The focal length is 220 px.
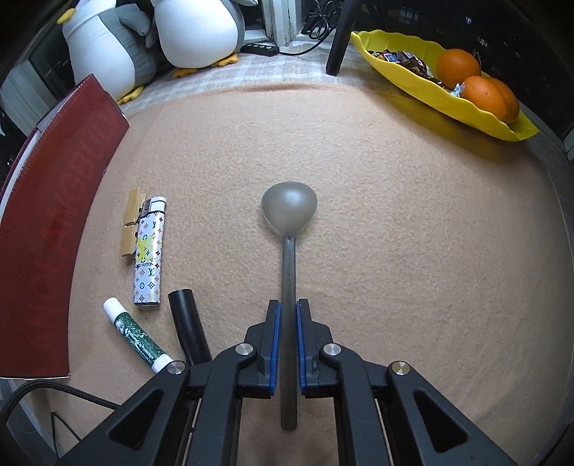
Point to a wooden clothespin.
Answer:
(131, 224)

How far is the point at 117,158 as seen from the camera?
0.597ft

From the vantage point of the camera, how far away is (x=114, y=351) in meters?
0.121

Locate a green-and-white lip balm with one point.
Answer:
(138,335)

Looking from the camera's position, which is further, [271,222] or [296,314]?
[271,222]

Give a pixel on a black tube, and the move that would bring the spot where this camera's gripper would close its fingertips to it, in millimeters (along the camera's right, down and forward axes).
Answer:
(188, 328), offset (-58, 9, -17)

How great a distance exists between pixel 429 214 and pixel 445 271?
4.4cm

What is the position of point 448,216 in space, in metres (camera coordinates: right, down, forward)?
(0.126, -0.025, 0.139)

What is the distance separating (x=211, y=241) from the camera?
14.3 centimetres

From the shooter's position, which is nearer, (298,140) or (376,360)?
(376,360)

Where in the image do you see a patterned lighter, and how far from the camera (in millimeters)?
(149, 247), 134 millimeters

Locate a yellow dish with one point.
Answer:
(451, 97)

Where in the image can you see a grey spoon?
(289,215)

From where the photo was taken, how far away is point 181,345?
0.367 ft

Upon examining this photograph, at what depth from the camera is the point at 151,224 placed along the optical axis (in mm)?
140

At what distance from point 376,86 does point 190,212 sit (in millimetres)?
242

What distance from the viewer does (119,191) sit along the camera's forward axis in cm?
16.6

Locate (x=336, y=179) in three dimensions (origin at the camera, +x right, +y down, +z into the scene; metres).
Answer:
(0.035, -0.051, 0.152)

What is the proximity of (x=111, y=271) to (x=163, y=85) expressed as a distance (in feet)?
0.942

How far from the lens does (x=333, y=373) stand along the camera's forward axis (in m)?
0.070

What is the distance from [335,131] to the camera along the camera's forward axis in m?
0.168

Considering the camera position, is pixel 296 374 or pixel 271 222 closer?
pixel 296 374

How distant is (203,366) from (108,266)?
0.471 feet
